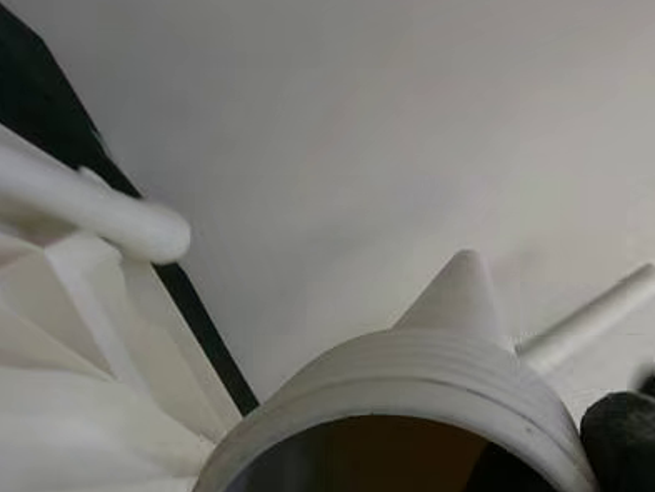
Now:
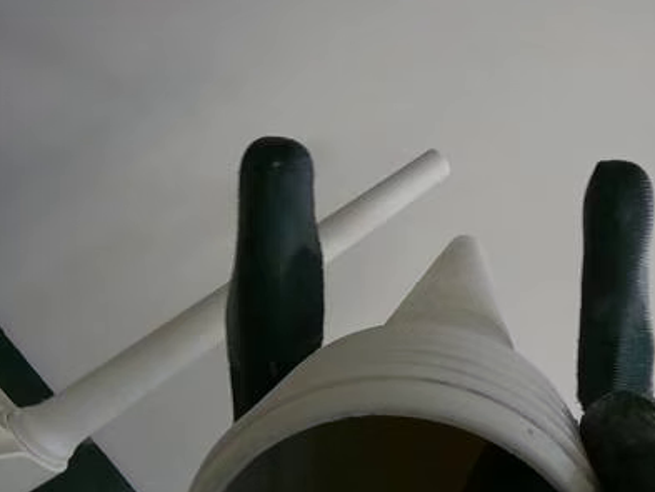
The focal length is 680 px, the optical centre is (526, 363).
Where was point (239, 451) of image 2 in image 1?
on the gripper
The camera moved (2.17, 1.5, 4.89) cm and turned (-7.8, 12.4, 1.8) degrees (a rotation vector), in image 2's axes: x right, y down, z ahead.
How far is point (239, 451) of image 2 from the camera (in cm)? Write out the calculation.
In image 1: it moves with the camera, so can't triangulate
Estimated depth: about 6.8 cm
